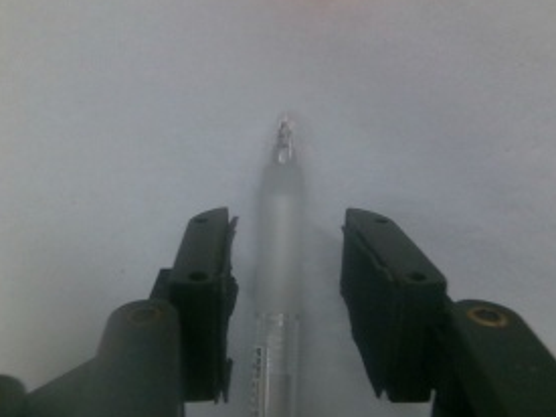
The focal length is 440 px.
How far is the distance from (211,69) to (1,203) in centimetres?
7.4

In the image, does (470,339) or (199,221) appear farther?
(199,221)

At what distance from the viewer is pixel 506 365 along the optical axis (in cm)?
5.9

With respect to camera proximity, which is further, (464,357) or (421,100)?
(421,100)

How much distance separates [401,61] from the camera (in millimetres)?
135

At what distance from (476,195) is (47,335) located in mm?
126

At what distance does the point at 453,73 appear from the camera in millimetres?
135

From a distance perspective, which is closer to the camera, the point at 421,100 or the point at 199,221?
the point at 199,221

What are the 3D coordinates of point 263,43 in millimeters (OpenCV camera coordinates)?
(-5, -51, 136)

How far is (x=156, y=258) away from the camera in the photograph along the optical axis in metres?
0.12

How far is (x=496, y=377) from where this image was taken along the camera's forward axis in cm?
5.7

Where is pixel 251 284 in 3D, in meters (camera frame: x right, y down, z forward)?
(-0.007, 0.021, 0.121)

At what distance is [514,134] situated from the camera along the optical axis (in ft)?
0.43

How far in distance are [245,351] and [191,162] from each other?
55 mm

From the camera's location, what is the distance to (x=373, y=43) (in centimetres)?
13.6

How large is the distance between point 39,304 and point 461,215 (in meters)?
0.12

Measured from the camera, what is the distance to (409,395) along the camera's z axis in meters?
0.07

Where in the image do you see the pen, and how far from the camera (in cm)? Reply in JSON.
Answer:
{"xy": [280, 278], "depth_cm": 12.1}
